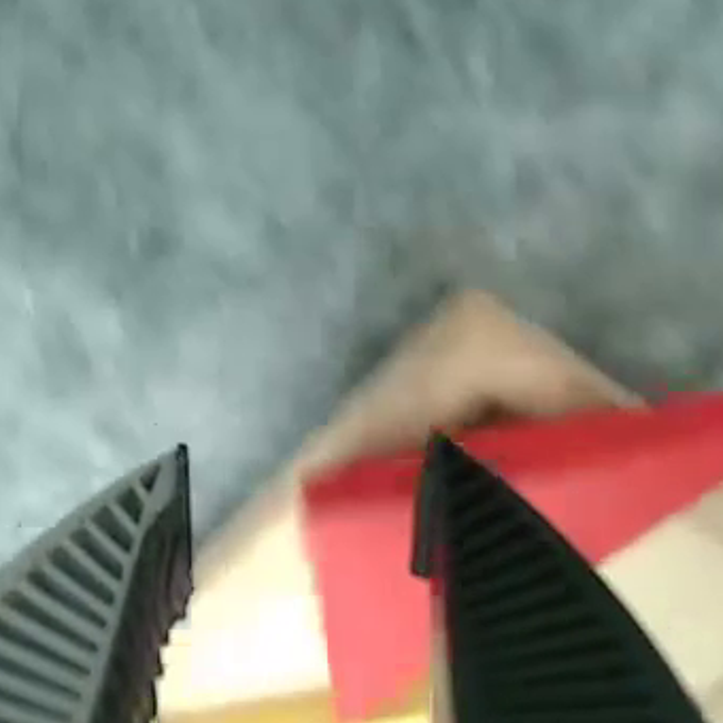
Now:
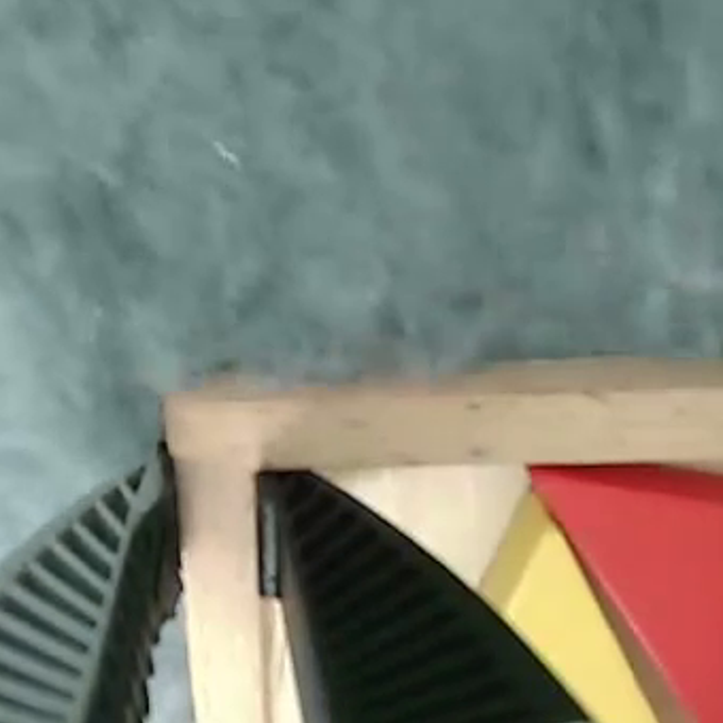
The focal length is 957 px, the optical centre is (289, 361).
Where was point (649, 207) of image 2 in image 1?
[478, 78]
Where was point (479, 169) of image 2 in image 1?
[316, 80]
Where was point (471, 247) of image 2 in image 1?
[328, 149]
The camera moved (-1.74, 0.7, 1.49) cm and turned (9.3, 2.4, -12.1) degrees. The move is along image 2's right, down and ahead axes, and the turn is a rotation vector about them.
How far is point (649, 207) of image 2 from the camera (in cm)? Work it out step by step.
Same point in image 1: (478, 78)
Lens distortion: small
Without the rotation = (478, 78) rotated by (-9.3, -2.4, 12.1) degrees = (469, 280)
Disparity in x = 469 - 649 = -180 px
Pixels from centre = 469 - 289 = 180 px
Depth = (focal length * move right - pixels from centre * move ahead) / disparity = (957 * (-1.74) - 180 * 1.49) / (-180) = (-1665.18 - 268.2) / (-180) = -1933.38 / (-180) = 10.7 cm
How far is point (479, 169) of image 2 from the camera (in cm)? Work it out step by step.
Same point in image 1: (316, 80)
Lens distortion: small
Without the rotation = (316, 80) rotated by (-9.3, -2.4, 12.1) degrees = (316, 249)
Disparity in x = 316 - 479 = -163 px
Pixels from centre = 316 - 289 = 27 px
Depth = (focal length * move right - pixels from centre * move ahead) / disparity = (957 * (-1.74) - 27 * 1.49) / (-163) = (-1665.18 - 40.23) / (-163) = -1705.41 / (-163) = 10.5 cm
